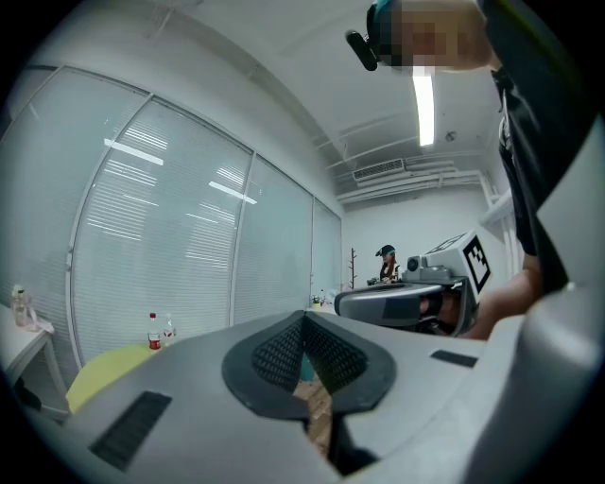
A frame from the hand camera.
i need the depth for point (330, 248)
about 2.40 metres

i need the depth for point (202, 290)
about 0.87 metres

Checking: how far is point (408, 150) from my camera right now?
about 2.12 metres

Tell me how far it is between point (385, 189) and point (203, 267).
about 2.94 metres

